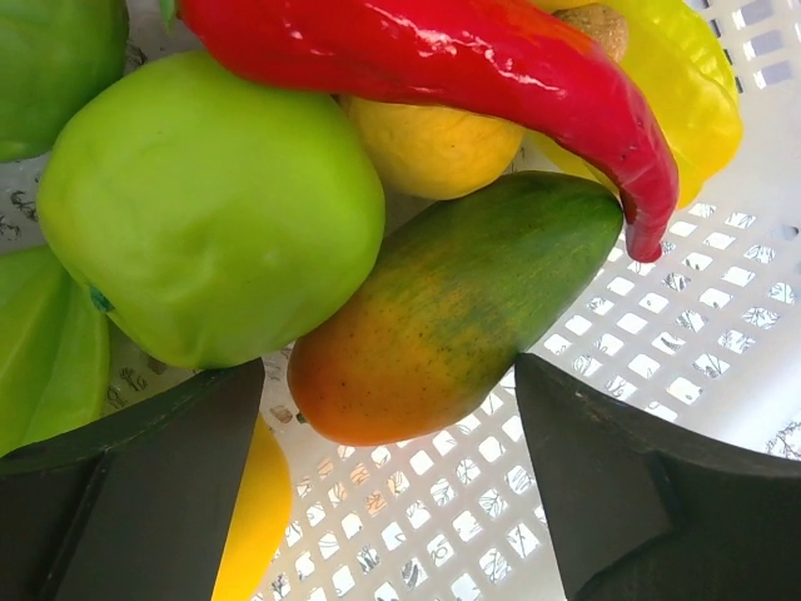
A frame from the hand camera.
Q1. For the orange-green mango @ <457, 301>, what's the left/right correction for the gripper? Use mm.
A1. right by 18 mm

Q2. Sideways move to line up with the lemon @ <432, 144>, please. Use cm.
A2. right by 1.1 cm

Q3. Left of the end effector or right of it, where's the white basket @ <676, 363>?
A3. right

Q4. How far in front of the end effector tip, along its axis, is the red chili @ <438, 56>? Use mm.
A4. around 6 mm

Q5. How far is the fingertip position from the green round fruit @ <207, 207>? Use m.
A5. around 0.073 m

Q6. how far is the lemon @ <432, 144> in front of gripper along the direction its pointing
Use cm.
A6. around 1.6 cm

